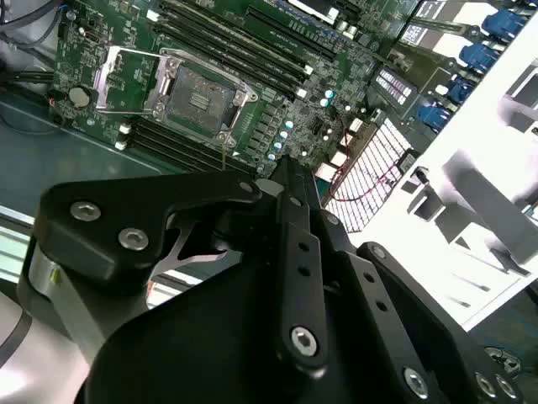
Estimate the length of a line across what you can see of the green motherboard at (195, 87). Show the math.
Actual size ≈ 32.0 cm
Endpoints: (53, 87), (366, 87)
Size in the image = 366 - 53 = 313 px
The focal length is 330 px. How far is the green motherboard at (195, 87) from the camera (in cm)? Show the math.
Distance = focal length × actual size / size in the image = 330 × 32.0 / 313 = 33.7 cm
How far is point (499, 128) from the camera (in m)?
0.36
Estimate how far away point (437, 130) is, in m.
0.21
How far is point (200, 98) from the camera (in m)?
0.34
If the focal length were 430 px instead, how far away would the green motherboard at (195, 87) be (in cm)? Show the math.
Distance = focal length × actual size / size in the image = 430 × 32.0 / 313 = 44.0 cm
